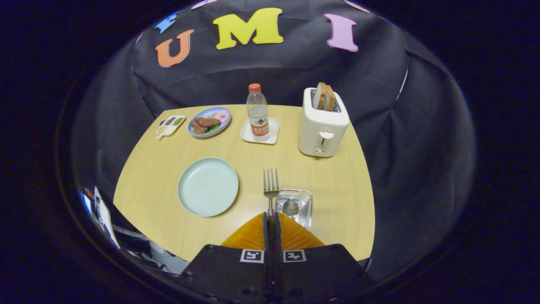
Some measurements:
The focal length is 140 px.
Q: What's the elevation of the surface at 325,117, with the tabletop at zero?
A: roughly 17.1 centimetres
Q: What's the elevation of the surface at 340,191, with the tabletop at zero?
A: roughly 0.0 centimetres
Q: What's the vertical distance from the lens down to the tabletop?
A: roughly 36.0 centimetres
